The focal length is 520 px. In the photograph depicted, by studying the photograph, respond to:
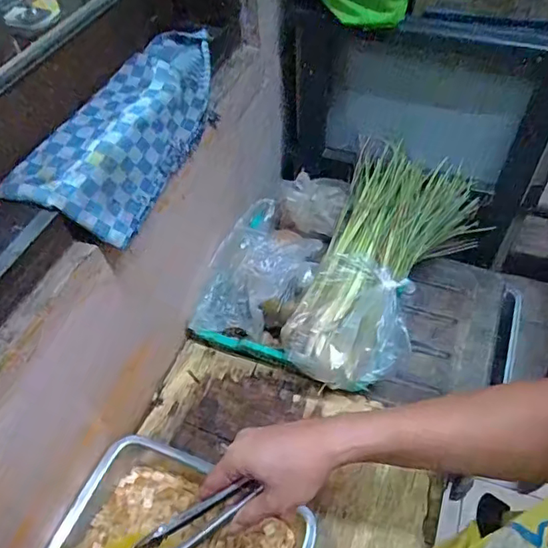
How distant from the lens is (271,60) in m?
0.913

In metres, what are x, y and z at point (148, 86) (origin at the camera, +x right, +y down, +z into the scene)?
(-0.165, -0.246, 0.680)

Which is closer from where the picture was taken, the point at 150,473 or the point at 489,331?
the point at 150,473

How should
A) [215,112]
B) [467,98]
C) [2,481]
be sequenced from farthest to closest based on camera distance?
[467,98], [215,112], [2,481]

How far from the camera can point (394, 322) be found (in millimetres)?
835

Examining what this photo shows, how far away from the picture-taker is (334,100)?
982 millimetres

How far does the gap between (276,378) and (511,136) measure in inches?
25.87

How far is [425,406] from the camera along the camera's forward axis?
46.1 centimetres

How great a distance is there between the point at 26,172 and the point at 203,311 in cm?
36.6

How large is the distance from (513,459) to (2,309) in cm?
49.3

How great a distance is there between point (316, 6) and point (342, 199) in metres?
0.321

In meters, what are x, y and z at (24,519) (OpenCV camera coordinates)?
(-0.280, 0.276, 0.580)

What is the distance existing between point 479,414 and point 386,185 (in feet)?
1.886

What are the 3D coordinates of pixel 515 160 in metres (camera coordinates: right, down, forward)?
(0.446, -0.210, 0.957)

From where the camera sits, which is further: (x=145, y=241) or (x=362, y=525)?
(x=145, y=241)

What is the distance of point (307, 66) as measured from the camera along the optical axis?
93.5 cm

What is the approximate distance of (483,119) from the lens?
3.246 feet

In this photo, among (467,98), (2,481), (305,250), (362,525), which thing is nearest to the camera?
(2,481)

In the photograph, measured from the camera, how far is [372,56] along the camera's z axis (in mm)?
890

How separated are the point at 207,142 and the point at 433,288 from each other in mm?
534

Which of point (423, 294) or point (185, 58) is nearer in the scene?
point (185, 58)

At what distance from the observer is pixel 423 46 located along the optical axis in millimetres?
879

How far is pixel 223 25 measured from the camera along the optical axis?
0.792 m
